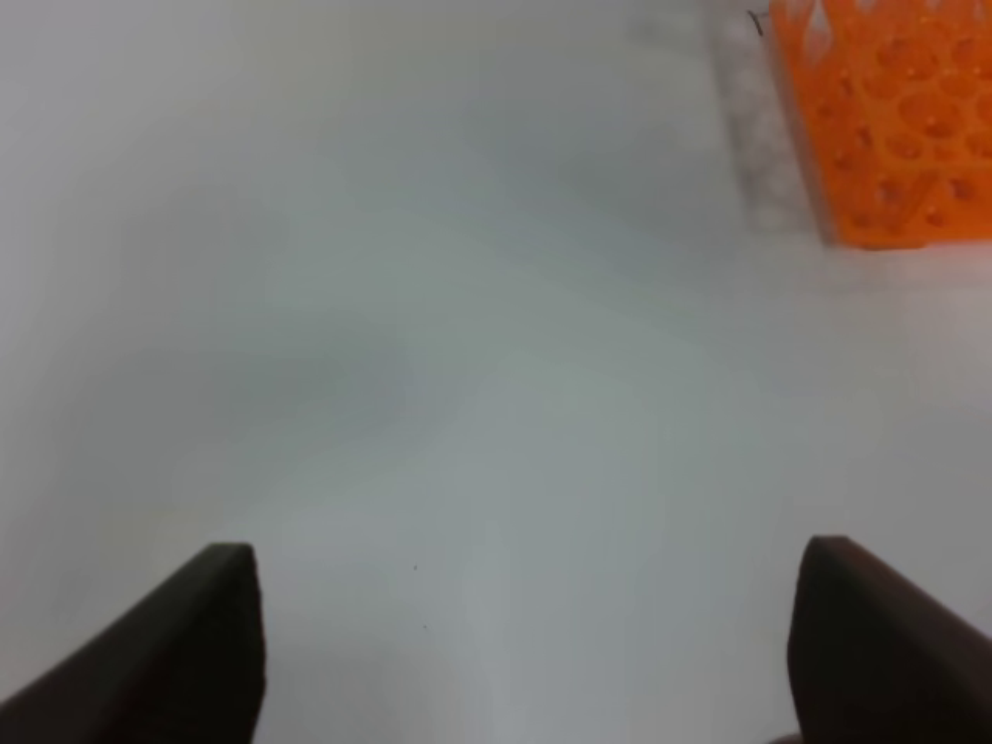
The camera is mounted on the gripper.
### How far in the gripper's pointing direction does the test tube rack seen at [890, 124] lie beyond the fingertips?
31.0 centimeters

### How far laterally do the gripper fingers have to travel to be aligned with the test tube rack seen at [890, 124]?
16.2 centimeters right

